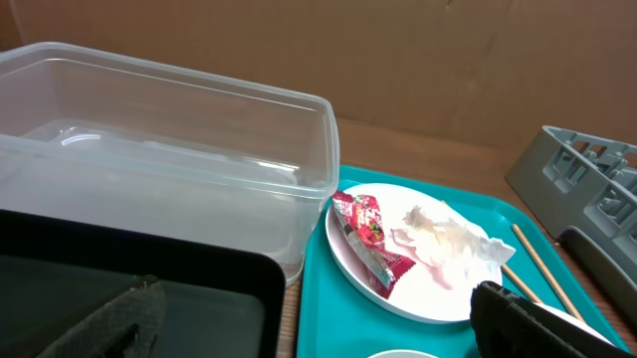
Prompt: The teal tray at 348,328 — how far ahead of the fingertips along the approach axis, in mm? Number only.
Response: 112

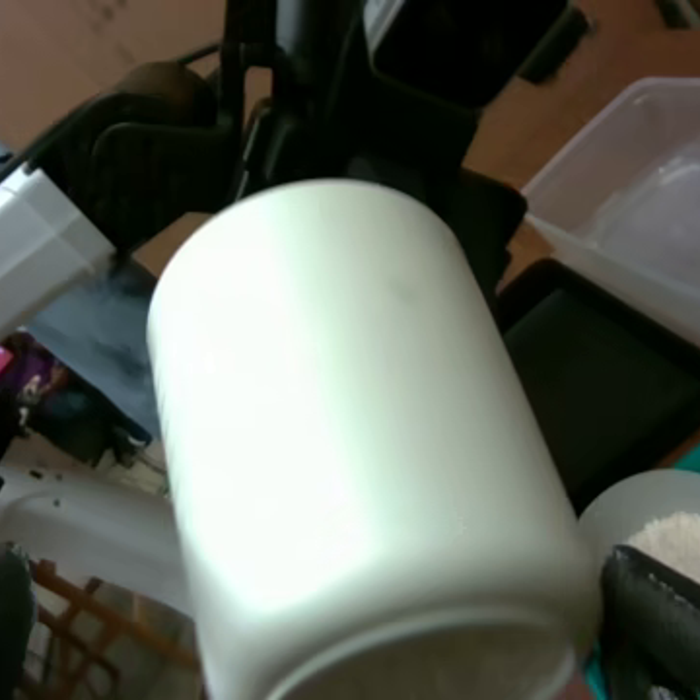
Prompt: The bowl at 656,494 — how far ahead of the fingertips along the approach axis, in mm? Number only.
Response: 278

